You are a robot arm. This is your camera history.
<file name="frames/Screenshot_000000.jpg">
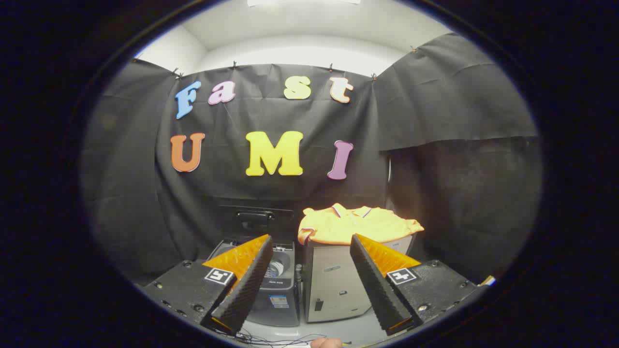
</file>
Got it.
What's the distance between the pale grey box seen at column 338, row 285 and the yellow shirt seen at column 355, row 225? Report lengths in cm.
Somewhere around 27.8 cm.
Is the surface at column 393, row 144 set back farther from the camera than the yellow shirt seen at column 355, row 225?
yes
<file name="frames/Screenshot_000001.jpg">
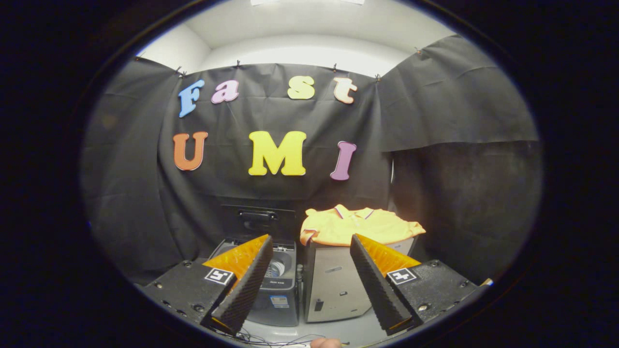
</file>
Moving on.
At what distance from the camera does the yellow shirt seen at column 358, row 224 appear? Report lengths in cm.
Around 50.1 cm.
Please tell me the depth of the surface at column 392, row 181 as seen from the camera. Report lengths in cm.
It's about 100.2 cm away.
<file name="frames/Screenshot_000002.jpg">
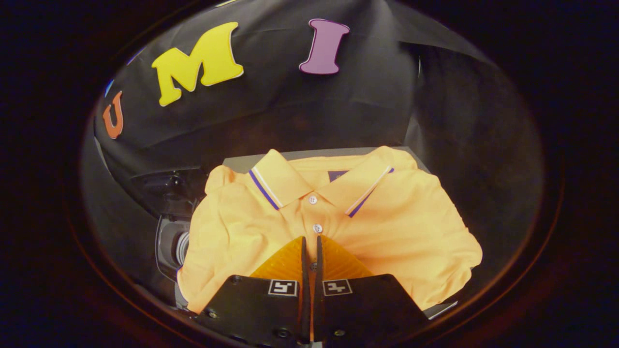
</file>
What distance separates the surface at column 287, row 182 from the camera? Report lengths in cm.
It's roughly 17.9 cm from the lens.
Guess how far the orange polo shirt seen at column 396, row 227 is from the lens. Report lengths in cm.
Somewhere near 14.3 cm.
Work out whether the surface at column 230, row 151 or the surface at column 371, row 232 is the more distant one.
I'd go with the surface at column 230, row 151.
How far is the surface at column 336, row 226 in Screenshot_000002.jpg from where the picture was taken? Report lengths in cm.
About 15.3 cm.
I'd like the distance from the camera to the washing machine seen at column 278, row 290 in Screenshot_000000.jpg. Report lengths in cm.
Estimated at 41.4 cm.
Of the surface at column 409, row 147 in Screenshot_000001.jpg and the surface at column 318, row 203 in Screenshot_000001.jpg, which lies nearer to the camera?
The nearer one is the surface at column 409, row 147 in Screenshot_000001.jpg.
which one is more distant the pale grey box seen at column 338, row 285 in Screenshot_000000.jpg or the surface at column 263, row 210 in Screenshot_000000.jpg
My answer is the surface at column 263, row 210 in Screenshot_000000.jpg.
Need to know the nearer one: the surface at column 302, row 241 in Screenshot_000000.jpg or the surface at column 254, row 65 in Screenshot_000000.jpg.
The surface at column 302, row 241 in Screenshot_000000.jpg is closer.
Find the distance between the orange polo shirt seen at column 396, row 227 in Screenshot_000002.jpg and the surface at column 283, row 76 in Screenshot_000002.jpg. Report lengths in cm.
The distance is about 54.8 cm.
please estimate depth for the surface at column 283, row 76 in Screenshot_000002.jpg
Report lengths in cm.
It's roughly 40.5 cm from the lens.
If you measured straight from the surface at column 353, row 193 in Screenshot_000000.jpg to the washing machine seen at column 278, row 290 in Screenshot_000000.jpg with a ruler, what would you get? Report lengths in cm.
Best guess: 84.4 cm.
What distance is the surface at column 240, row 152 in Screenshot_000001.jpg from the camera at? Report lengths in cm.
The surface at column 240, row 152 in Screenshot_000001.jpg sits about 89.4 cm away.
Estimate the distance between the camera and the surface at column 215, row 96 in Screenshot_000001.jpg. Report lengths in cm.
Estimated at 78.1 cm.
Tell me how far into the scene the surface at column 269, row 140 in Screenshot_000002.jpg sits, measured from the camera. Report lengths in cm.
Around 62.4 cm.
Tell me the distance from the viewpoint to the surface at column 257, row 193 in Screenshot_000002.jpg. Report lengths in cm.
It's 17.9 cm away.
